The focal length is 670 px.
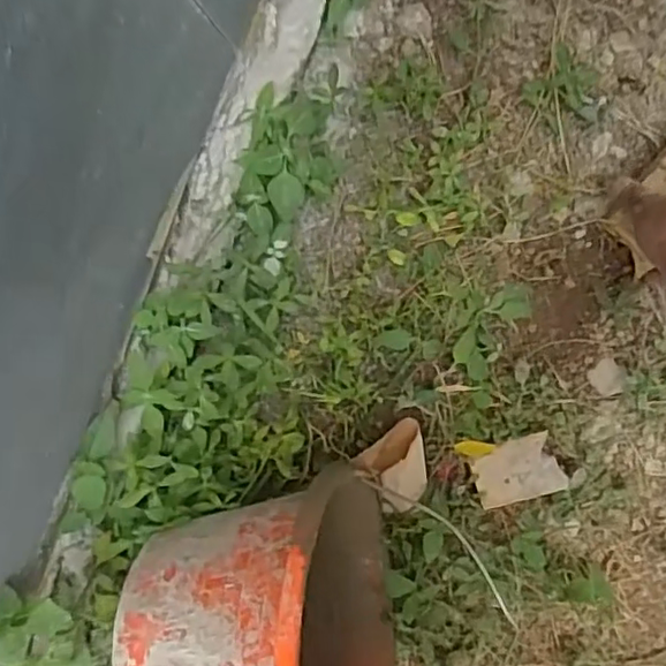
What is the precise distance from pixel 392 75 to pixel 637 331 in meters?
0.299

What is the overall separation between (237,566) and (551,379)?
1.005ft

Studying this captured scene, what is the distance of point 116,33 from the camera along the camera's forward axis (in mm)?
303

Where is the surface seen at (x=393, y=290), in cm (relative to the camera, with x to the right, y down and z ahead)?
(5.3, -3.7, 59.6)

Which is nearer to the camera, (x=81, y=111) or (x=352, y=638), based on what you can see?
(x=81, y=111)

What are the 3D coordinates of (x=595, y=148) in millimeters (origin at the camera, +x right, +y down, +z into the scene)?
(221, -156, 567)

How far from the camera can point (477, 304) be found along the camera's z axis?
583mm

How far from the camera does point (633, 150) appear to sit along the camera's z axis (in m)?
0.565

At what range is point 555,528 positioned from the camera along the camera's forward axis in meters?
0.604

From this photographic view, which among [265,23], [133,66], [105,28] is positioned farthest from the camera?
[265,23]

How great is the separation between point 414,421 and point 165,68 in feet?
1.162

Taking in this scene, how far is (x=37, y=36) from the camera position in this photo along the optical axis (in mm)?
244

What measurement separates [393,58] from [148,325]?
0.977 ft

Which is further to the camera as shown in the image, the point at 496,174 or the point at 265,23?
the point at 496,174

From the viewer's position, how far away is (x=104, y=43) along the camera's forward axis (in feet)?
0.968

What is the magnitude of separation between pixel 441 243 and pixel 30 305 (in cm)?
35.0

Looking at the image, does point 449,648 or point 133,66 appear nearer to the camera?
point 133,66

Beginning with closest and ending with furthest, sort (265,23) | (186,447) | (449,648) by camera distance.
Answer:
(265,23) < (186,447) < (449,648)

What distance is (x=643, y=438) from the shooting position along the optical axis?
593mm

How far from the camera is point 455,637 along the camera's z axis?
0.630m

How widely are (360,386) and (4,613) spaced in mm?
314

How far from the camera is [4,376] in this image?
0.340m

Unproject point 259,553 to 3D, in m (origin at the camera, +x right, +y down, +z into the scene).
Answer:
(-0.050, 0.152, 0.464)
